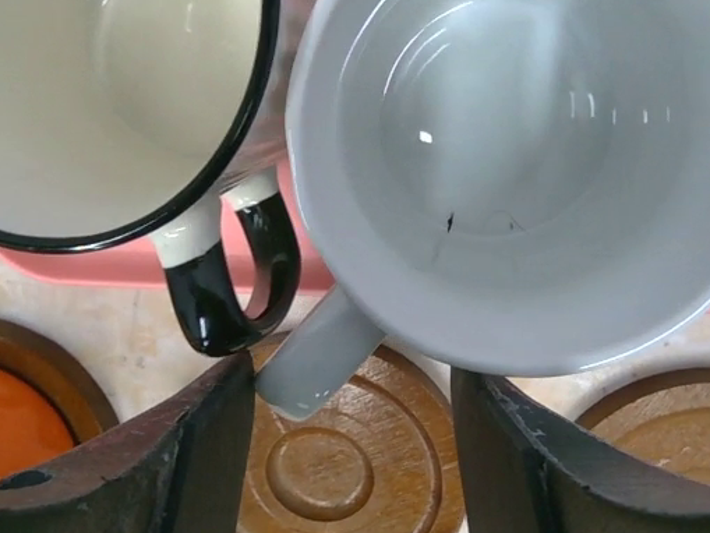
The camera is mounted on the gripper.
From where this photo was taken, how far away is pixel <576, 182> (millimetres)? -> 141 mm
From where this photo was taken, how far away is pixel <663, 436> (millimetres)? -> 201 mm
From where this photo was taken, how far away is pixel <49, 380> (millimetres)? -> 223 mm
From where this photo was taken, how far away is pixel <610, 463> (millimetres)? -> 78 mm
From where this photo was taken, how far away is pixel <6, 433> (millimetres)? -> 201 mm
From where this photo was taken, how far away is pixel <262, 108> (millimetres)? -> 101 mm
